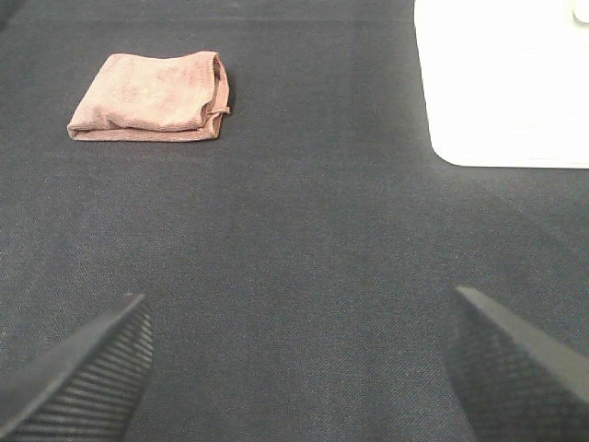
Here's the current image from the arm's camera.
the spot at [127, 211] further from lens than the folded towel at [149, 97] No.
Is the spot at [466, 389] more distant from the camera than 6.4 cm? Yes.
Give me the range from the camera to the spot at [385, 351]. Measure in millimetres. 357 mm.
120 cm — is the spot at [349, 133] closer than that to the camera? Yes.
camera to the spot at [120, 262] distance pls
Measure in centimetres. 42.0 cm.
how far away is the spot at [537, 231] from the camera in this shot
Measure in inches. 16.5 in.
